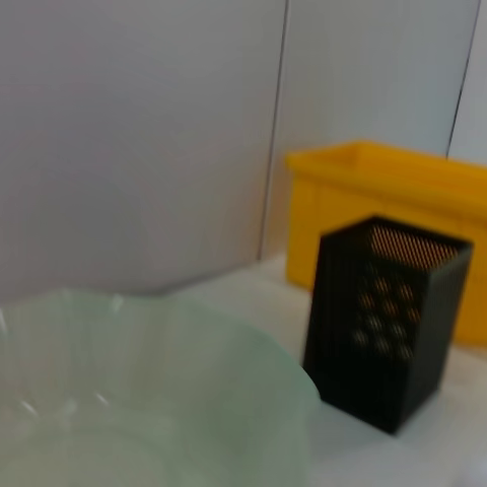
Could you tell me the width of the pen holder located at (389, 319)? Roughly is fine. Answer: 9 centimeters, roughly.
